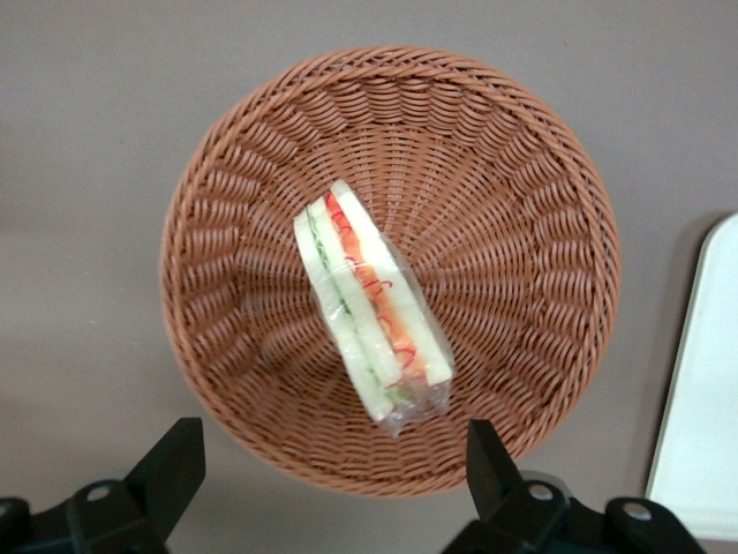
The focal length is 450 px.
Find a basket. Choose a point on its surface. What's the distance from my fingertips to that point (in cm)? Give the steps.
Where the fingertips would meet: at (338, 426), depth ≈ 16.3 cm
Basket: at (531, 209), depth ≈ 31.0 cm
Forward = object depth - fingertip depth = 31.0 - 16.3 = 14.7 cm
Right of the fingertips ≈ 12.2 cm
Down from the fingertips ≈ -10.3 cm
Total distance = sqrt(forward^2 + right^2 + down^2) = sqrt(14.7^2 + 12.2^2 + (-10.3)^2) = 21.7 cm
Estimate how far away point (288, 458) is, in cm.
30.9
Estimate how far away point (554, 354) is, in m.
0.31
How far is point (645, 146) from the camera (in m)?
0.32
